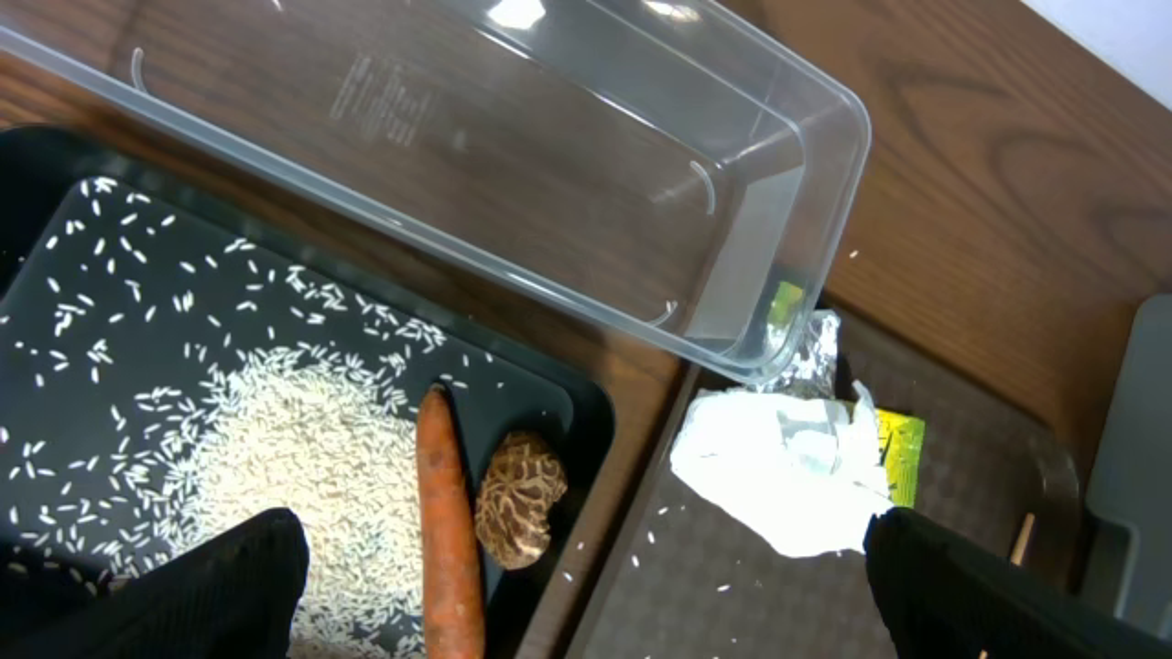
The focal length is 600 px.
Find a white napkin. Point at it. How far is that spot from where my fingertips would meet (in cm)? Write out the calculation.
Where the fingertips would meet: at (584, 540), depth ≈ 9.5 cm
White napkin: at (775, 456), depth ≈ 30.9 cm
Ahead = object depth − fingertip depth = 30.9 − 9.5 = 21.4 cm
Right of the fingertips ≈ 9.7 cm
Down from the fingertips ≈ 3.2 cm
Straight-line distance = √(ahead² + right² + down²) = √(21.4² + 9.7² + 3.2²) = 23.7 cm
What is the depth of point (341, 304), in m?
0.281
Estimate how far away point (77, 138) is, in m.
0.223
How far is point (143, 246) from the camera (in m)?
0.259
